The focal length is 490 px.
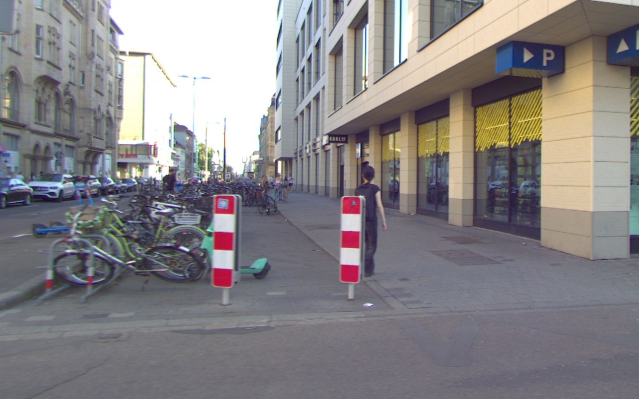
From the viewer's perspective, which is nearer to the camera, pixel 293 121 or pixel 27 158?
pixel 27 158

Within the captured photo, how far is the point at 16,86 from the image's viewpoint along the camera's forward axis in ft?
136

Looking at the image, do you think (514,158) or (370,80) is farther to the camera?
(514,158)

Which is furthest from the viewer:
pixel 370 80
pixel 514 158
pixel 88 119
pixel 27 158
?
pixel 88 119

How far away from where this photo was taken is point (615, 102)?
26.5 feet

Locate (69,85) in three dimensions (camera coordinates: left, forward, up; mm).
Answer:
(25259, 52723, 11302)

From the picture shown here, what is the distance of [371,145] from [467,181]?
9.67 m

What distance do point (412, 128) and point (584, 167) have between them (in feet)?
32.4

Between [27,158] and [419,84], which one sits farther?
[27,158]

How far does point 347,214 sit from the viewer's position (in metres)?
5.99

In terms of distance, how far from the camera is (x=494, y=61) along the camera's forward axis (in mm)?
9035

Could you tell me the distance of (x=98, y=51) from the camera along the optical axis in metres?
58.6

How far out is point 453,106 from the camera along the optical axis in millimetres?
13603

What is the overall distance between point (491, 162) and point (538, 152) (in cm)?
5151

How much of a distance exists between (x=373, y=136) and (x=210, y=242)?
17.7m

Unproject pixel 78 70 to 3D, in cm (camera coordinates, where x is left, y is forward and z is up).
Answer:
(2552, 5497, 1341)

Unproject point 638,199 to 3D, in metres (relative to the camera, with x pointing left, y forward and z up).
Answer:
(-15.81, 22.57, -0.01)

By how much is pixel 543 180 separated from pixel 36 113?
46.2m

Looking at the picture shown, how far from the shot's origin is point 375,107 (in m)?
17.9

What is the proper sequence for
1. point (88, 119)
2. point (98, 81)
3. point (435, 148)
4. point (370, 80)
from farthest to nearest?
1. point (98, 81)
2. point (88, 119)
3. point (370, 80)
4. point (435, 148)

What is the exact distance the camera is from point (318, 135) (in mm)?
37642

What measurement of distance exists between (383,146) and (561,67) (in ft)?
45.5

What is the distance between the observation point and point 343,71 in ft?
73.7
